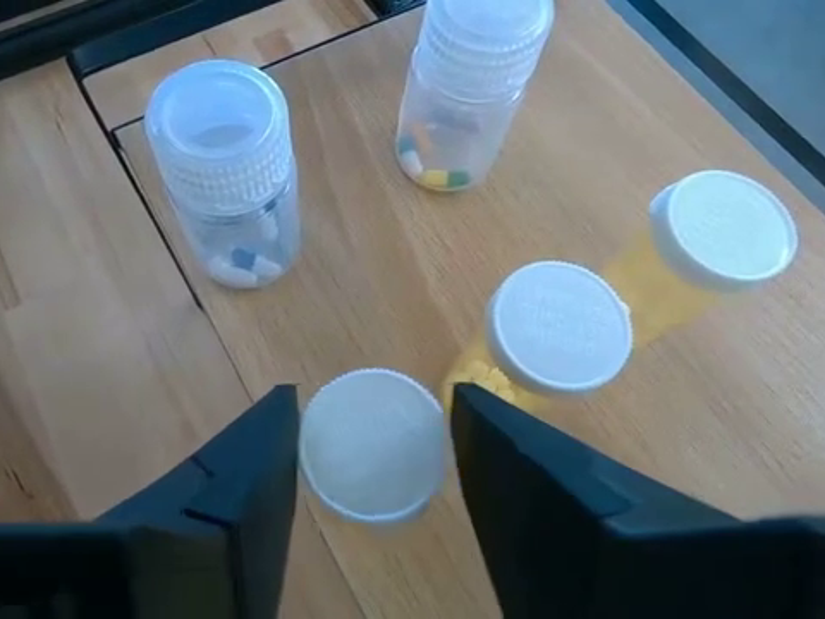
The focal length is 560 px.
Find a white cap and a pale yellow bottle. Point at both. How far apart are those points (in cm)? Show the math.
White cap: pixel (557, 325), depth ~ 10.3 cm
Pale yellow bottle: pixel (715, 248), depth ~ 11.1 cm
Offset in the image plane ~ 3.9 cm
Depth offset = 11.1 - 10.3 = 0.8 cm
Total distance = sqrt(offset in the image plane**2 + depth offset**2) = sqrt(3.9**2 + 0.8**2) = 4.0 cm
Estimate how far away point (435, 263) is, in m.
0.176
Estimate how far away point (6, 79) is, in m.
0.386
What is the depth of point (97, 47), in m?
0.397
